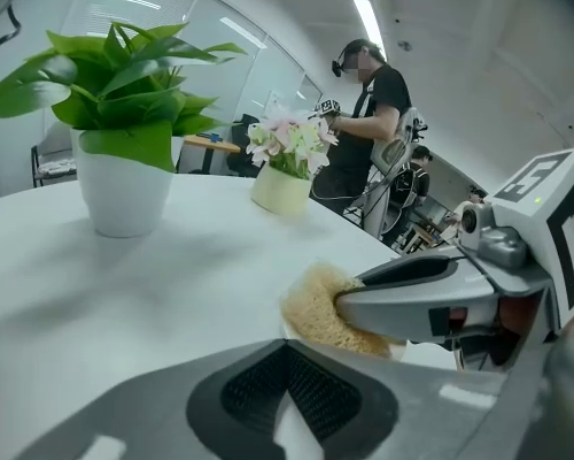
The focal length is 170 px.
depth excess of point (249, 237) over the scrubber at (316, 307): 0.110 metres
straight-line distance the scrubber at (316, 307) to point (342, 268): 0.152 metres
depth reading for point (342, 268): 0.249 metres
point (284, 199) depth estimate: 0.326 metres
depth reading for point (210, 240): 0.182 metres
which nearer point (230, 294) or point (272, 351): point (272, 351)
